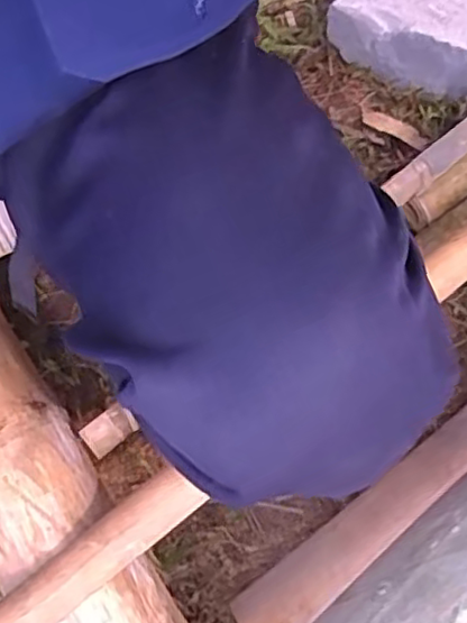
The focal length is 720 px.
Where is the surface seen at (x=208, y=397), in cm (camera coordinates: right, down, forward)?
(-0.9, 3.0, 25.7)

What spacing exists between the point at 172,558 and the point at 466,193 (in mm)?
426

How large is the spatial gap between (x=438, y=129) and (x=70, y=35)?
565 mm

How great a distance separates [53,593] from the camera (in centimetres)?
46.3

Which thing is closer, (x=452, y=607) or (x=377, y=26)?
(x=452, y=607)

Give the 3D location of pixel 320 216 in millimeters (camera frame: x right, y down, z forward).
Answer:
(33, -36, 268)

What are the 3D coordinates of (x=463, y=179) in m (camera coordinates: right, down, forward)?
(0.225, -0.130, 0.684)

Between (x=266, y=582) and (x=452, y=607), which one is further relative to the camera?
(x=266, y=582)

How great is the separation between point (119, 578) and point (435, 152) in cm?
46.5

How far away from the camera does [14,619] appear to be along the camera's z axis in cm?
45.5

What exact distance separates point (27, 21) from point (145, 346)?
0.418 ft

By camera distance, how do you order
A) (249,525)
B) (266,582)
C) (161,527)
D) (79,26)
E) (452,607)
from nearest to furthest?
(79,26), (452,607), (161,527), (266,582), (249,525)

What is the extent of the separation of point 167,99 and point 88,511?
31.5cm

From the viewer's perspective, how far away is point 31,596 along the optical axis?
463 millimetres

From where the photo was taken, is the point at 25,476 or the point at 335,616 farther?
the point at 25,476

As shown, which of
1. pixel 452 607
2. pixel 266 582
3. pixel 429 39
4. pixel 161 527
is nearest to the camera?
pixel 452 607

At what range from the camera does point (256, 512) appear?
24.75 inches

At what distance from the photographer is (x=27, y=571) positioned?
486mm

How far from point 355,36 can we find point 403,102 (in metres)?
0.09

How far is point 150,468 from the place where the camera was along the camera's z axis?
652 millimetres

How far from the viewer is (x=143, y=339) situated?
0.907 ft

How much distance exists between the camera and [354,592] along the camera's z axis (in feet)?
1.34

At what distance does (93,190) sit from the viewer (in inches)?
12.55
